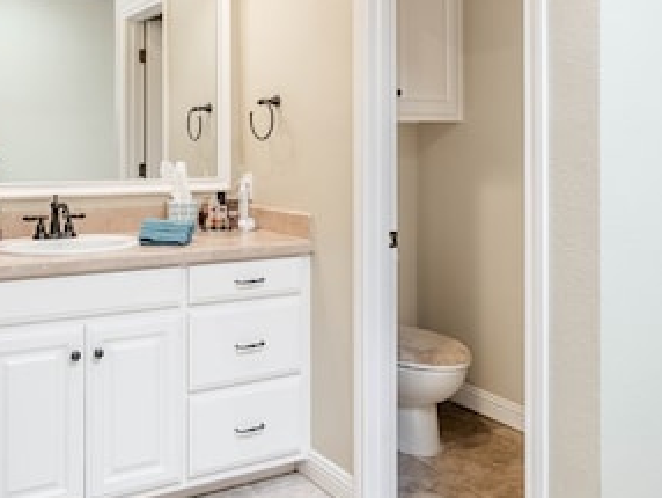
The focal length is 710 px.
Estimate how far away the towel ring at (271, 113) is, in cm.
283.8
